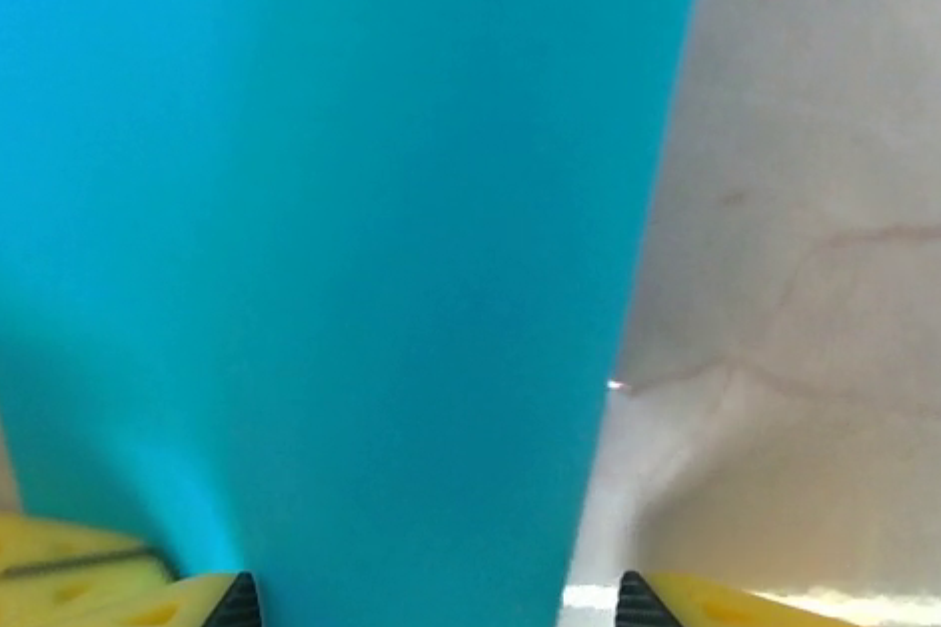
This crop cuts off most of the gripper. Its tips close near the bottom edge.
How far across, left or right, is the teal paper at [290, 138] from the jaws in millimeters?
15 mm left

What distance along the pointing axis separates the jaws from the teal paper in millimeters?
8 mm

